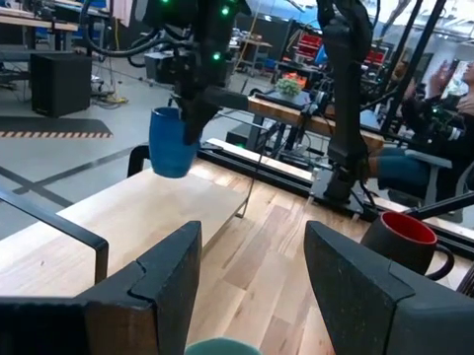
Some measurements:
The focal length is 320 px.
(1) I'm aiming for the blue mug at (173, 141): left or right from here?
(A) left
(B) right
Solution: (A) left
(2) distance camera the blue mug at (173, 141)
(A) 50.1 cm
(B) 109.4 cm
(C) 22.9 cm
(D) 239.0 cm
Solution: (A) 50.1 cm
